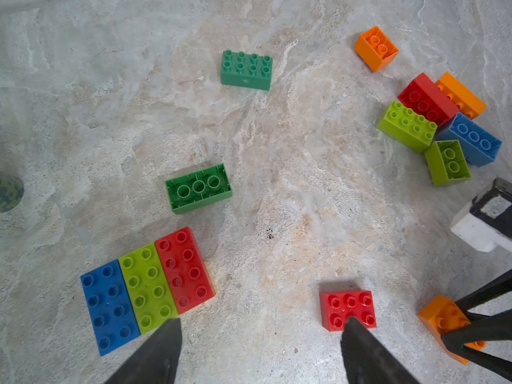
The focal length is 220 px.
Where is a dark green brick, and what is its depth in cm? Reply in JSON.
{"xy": [196, 190], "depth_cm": 23.5}
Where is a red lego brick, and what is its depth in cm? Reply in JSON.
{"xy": [189, 280], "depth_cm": 19.2}
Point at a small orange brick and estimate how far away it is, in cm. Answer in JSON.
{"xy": [443, 318], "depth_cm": 21.9}
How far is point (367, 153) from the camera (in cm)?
28.0
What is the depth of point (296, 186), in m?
0.261
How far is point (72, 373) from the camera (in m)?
0.198
